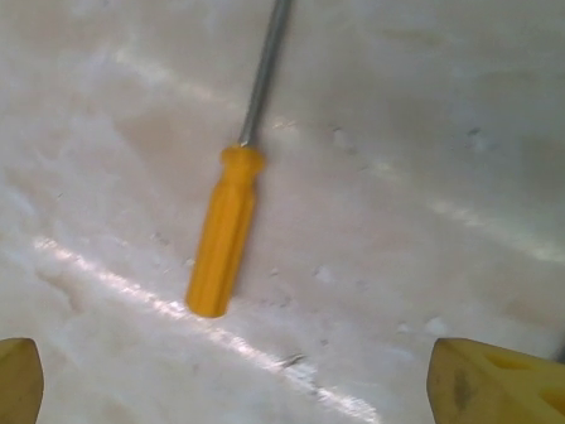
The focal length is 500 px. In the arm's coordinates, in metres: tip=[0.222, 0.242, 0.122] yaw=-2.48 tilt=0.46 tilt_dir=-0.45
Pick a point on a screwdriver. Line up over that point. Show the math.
Screwdriver: at (226, 236)
Where the gripper would land: (292, 252)
Error right in the picture ≈ -0.023 m
Error up in the picture ≈ 0.008 m
Picture right, in the arm's axes = (cos(yaw), sin(yaw)) = (cos(-2.48), sin(-2.48)) = (-0.789, -0.614)
Picture up, in the arm's axes = (-sin(yaw), cos(yaw)) = (0.614, -0.789)
Move = error right × picture right + error up × picture up = -0.023 × (-0.789, -0.614) + 0.008 × (0.614, -0.789) = (0.023, 0.008) m
Target = tip + move = (0.222, 0.242) + (0.023, 0.008) = (0.245, 0.250) m
Distance to move = √(0.023² + 0.008²) = 0.024 m
Lined up before moving (within 0.02 m)? 0.024 ≥ 0.02, so no
